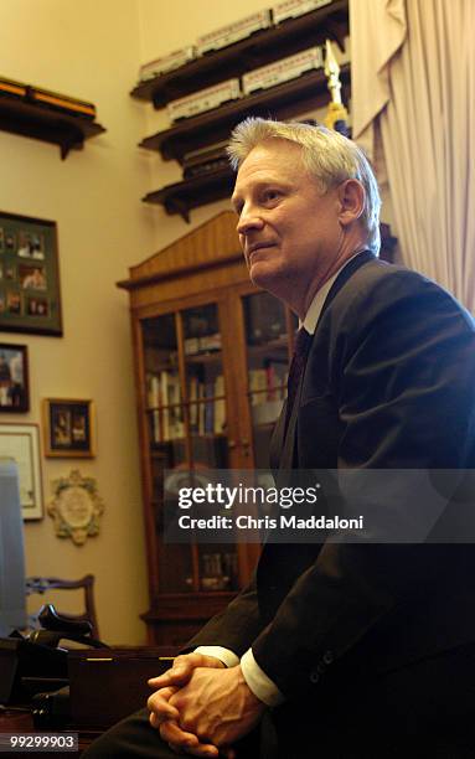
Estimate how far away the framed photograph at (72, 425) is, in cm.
501.6
